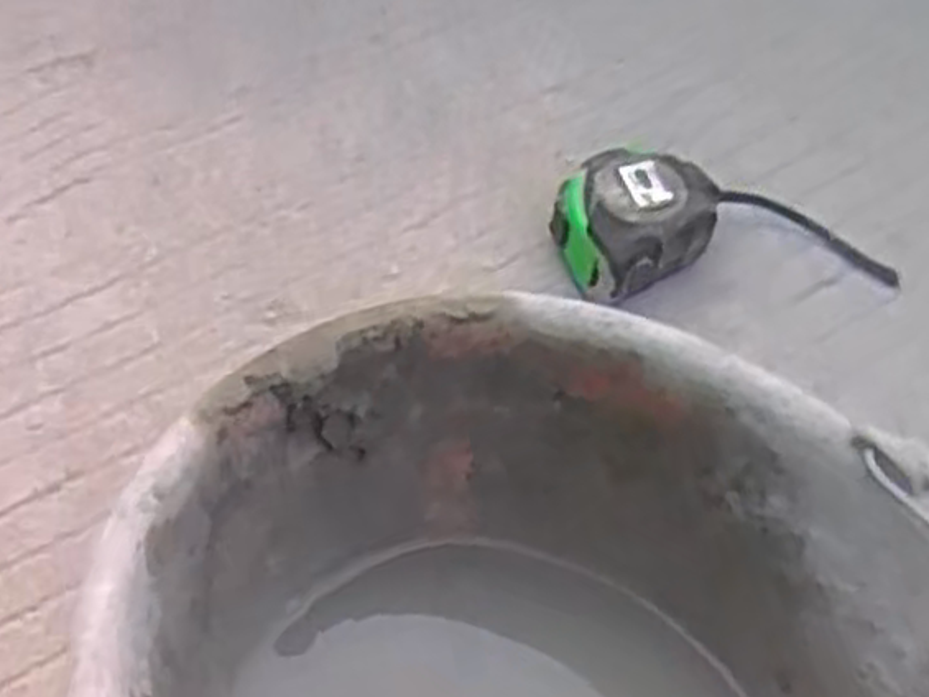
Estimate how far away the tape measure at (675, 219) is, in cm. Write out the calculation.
Edge pixels: (574, 287), (893, 269)
Actual span ~ 18.5 cm
Span in the image = sqrt((893 - 574)**2 + (287 - 269)**2) = 320 px
Focal length ~ 1190 px
Depth = focal length * actual span / span in the image = 1190 * 18.5 / 320 = 68.8 cm
